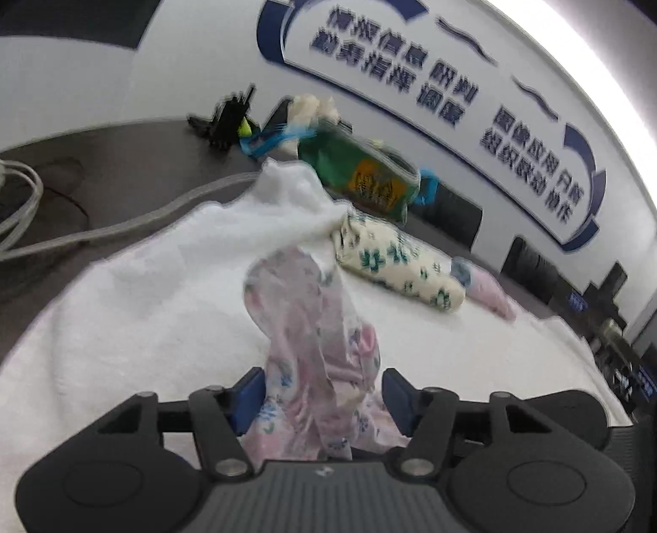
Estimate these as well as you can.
Given the white towel at column 155, row 299 and the dark table at column 126, row 162, the farther one from the lens is the dark table.
Of the blue strap at column 274, row 139 and the spot at pixel column 538, row 179, the one with the larger depth is the spot at pixel column 538, row 179.
distance from the blue strap at column 274, row 139 to the white towel at column 155, row 299 is roughly 60.6 cm
The spot at pixel column 109, row 244 sits deeper in the scene than the spot at pixel column 80, row 381, by 11.8 cm.
